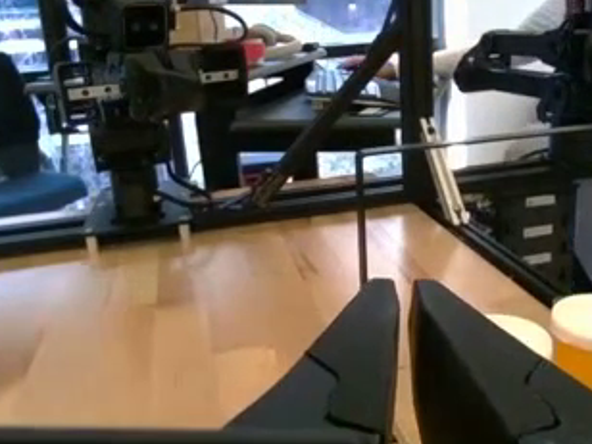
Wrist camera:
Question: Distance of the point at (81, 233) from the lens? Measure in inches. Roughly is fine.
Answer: About 30 inches.

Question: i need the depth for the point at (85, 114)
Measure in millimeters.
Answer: About 591 millimeters.

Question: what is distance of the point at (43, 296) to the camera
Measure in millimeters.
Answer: About 648 millimeters.

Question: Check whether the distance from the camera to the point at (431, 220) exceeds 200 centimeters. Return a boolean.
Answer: False

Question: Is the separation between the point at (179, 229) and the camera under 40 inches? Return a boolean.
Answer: True

